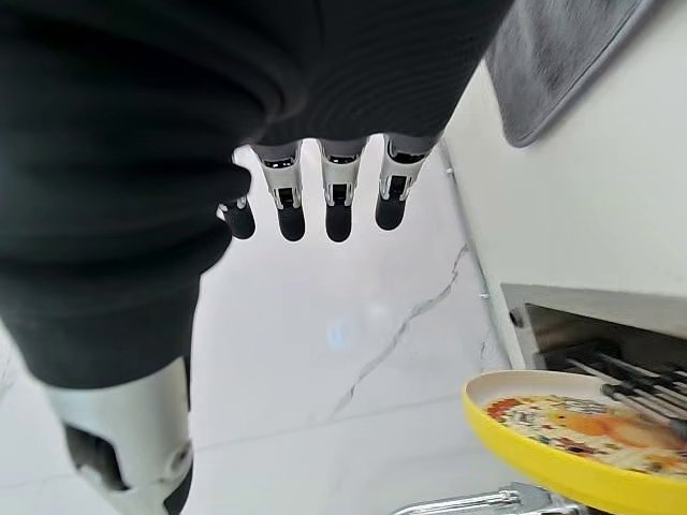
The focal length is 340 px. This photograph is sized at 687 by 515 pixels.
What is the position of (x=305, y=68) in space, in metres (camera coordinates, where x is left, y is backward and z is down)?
(0.004, -0.067, -0.041)

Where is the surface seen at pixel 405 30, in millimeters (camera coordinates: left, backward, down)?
(-15, -63, -46)

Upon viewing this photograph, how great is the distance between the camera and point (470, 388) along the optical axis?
0.28 metres

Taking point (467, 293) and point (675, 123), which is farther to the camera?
point (467, 293)

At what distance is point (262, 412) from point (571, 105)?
585 mm

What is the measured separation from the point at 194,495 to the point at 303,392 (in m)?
0.27

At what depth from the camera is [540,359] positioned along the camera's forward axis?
36.3 cm

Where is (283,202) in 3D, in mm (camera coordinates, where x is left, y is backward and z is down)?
(22, -174, -37)

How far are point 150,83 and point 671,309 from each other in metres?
0.29

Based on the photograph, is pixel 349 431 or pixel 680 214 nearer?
pixel 680 214

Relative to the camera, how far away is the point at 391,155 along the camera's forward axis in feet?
0.48

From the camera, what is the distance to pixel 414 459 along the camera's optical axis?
0.56 m

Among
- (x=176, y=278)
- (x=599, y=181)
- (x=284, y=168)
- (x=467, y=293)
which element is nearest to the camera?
(x=176, y=278)

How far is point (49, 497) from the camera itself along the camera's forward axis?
1.876ft

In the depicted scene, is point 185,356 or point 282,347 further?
point 282,347

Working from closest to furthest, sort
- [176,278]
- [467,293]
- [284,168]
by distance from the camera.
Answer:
1. [176,278]
2. [284,168]
3. [467,293]

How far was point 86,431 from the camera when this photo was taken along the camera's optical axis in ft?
0.20

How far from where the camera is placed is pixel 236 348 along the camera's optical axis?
1.996ft

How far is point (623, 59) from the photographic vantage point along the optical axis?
0.20 metres

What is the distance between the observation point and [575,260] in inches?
12.82

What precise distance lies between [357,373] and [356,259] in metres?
0.20

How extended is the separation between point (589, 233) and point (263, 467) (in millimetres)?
580

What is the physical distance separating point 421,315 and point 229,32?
581mm
